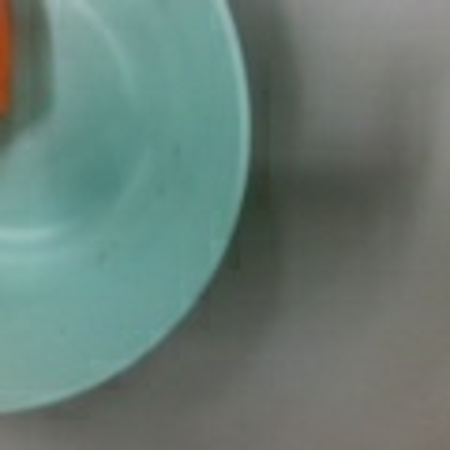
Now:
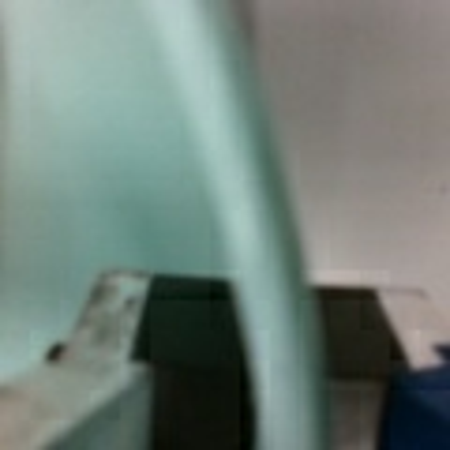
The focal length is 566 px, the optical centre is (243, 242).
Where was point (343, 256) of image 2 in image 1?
out of view
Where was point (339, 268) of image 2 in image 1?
out of view
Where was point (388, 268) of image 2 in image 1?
out of view
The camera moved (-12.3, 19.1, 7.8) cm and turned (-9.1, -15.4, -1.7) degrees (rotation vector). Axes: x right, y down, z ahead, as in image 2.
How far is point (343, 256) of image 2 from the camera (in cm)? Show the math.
Same point in image 1: out of view, so can't triangulate
Depth by eye ≈ 24.0 cm
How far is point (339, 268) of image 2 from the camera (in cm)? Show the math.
Same point in image 1: out of view, so can't triangulate
Depth by eye ≈ 24.3 cm
